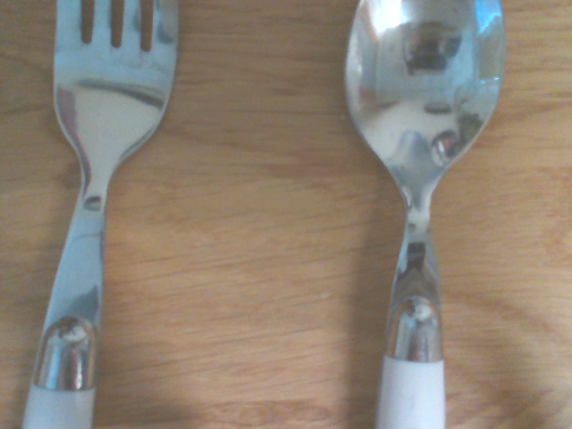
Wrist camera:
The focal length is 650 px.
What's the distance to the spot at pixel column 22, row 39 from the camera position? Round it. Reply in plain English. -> 15 cm.
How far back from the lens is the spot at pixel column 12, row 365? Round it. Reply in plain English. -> Looks like 15 cm.
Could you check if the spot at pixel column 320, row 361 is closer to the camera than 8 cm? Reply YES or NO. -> NO.
